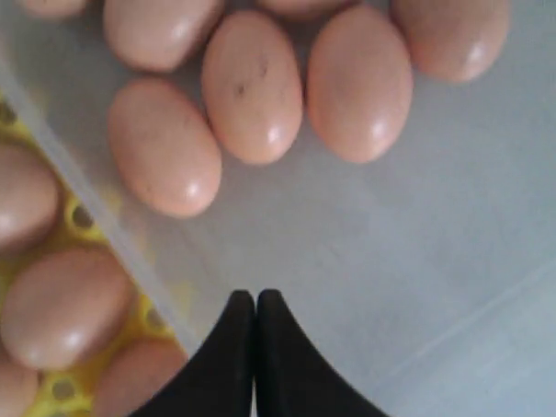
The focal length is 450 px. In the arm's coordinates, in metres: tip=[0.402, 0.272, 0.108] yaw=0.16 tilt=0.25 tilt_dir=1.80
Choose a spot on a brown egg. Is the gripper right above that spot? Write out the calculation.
Brown egg: pixel (457, 37)
Going straight down, the gripper lands at: (259, 244)
Error right in the picture ≈ 0.072 m
Error up in the picture ≈ 0.089 m
Picture right, in the arm's axes = (cos(yaw), sin(yaw)) = (cos(0.16), sin(0.16)) = (0.987, 0.159)
Picture up, in the arm's axes = (-sin(yaw), cos(yaw)) = (-0.159, 0.987)
Move = error right × picture right + error up × picture up = 0.072 × (0.987, 0.159) + 0.089 × (-0.159, 0.987) = (0.057, 0.099) m
New position = tip + move = (0.402, 0.272) + (0.057, 0.099) = (0.459, 0.371) m
Length of the move = √(0.057² + 0.099²) = 0.114 m
Lined up (within 0.02 m)? 0.114 ≥ 0.02, so no
